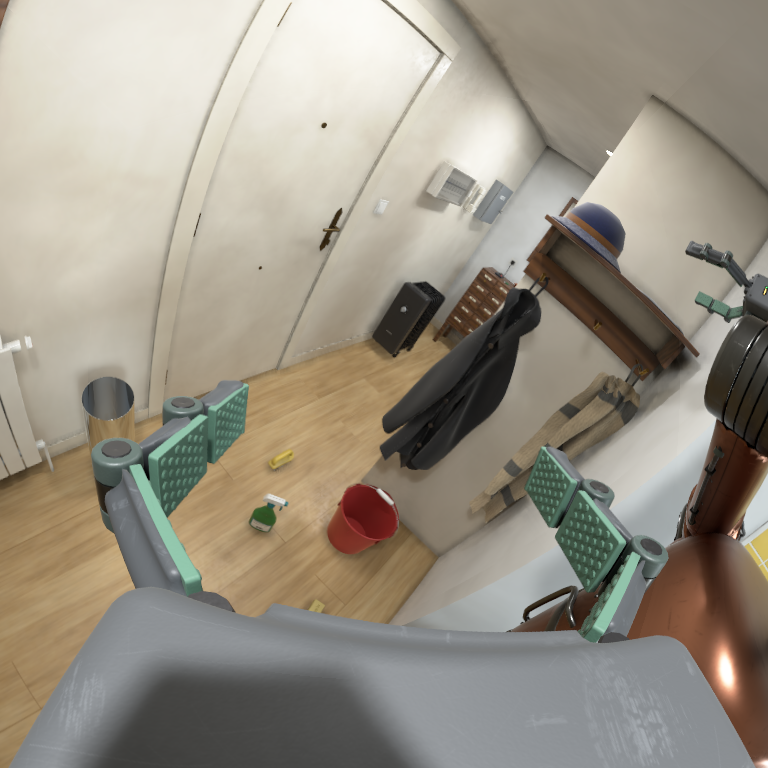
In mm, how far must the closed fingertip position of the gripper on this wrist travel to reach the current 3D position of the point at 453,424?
1262

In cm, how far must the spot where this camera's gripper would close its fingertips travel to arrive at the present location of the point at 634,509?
83.1

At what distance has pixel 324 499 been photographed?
5.896ft

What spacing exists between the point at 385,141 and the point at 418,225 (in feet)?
2.821

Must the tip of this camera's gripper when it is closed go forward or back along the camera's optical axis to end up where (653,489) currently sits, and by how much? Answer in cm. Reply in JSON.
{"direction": "forward", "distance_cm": 50.3}

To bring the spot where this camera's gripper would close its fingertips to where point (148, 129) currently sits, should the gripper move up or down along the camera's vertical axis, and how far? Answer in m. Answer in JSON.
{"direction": "up", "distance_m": 0.712}

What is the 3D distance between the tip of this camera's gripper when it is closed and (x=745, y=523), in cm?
96.3

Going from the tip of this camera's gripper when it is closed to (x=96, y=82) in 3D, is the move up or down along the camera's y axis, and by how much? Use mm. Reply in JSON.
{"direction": "up", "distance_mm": 739}

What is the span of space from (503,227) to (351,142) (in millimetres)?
2352

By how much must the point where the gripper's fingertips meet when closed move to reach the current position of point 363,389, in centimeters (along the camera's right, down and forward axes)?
(-14.6, 1.2, 241.3)

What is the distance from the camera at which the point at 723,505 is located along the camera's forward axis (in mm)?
280

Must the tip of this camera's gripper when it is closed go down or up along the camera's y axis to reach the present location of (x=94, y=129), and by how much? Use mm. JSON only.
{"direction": "up", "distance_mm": 662}

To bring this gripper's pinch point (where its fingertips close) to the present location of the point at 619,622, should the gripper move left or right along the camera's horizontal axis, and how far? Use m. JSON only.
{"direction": "right", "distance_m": 0.051}

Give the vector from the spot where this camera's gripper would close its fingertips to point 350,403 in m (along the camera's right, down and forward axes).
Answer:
(-0.220, 0.099, 2.244)

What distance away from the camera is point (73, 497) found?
3.673ft

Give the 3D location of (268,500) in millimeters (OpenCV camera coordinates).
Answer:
(-449, 453, 1370)

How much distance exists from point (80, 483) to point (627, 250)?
225.5 cm

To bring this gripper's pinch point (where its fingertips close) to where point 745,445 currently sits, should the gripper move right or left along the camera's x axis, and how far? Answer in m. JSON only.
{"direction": "right", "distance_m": 0.309}

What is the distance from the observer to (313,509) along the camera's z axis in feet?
5.656

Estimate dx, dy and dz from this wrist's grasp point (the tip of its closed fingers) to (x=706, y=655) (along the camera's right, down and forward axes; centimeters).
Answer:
(27.7, 21.1, 1.0)
